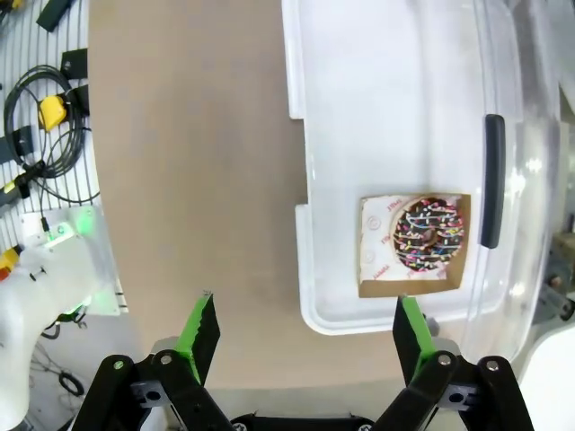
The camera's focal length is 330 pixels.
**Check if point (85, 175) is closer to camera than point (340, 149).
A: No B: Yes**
A

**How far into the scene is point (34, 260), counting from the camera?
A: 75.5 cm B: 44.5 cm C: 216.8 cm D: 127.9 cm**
B

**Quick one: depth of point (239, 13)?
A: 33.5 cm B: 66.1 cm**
A

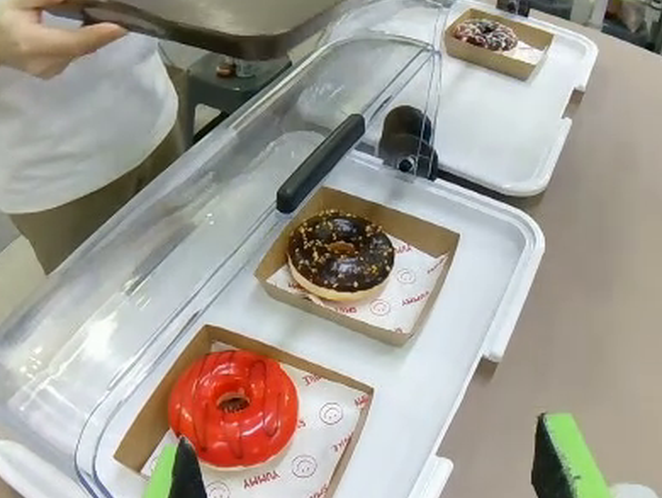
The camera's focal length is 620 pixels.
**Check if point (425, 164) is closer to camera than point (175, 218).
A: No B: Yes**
A

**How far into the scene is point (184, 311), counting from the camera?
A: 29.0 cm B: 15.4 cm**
A

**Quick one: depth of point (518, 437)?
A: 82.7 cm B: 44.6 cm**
B

